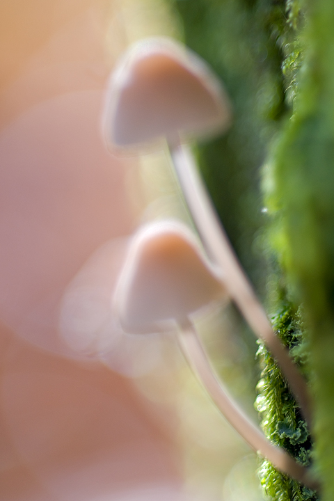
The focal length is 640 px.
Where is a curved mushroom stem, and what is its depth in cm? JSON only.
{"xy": [233, 268], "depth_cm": 5.0}
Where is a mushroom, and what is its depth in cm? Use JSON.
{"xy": [177, 113], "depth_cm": 5.6}
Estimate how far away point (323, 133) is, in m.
0.03
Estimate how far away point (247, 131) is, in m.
0.06
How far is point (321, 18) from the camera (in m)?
0.03
